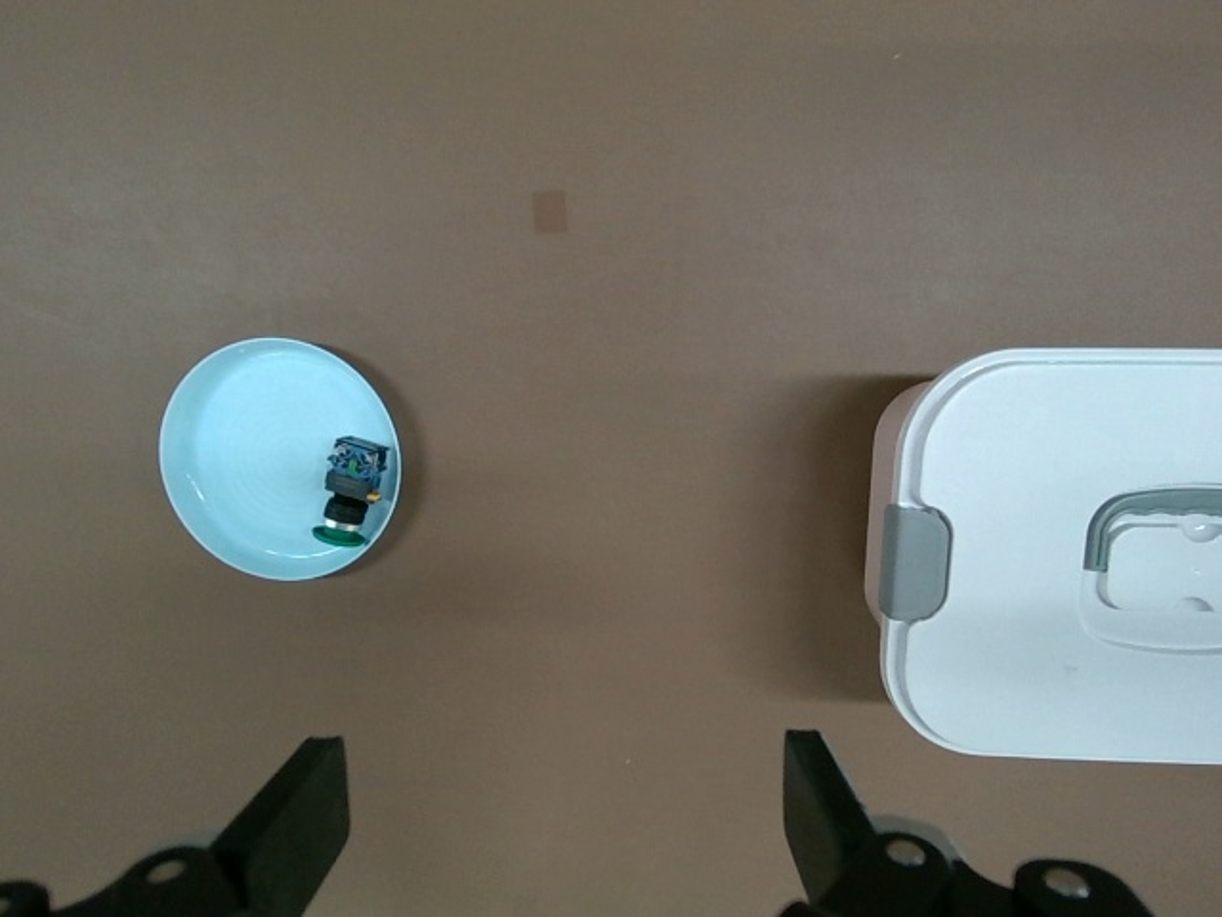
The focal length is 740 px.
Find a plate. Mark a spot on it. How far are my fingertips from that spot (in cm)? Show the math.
Where the fingertips would meet: at (570, 746), depth: about 16.4 cm
Plate: at (252, 425), depth: about 56.8 cm
Ahead = object depth - fingertip depth = 56.8 - 16.4 = 40.4 cm
Right of the fingertips: about -27.1 cm
Down from the fingertips: about -9.5 cm
Straight-line distance = sqrt(ahead^2 + right^2 + down^2) = sqrt(40.4^2 + (-27.1)^2 + (-9.5)^2) = 49.6 cm
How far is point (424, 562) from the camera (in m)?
0.583
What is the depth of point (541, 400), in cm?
55.9
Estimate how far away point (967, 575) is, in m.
0.409
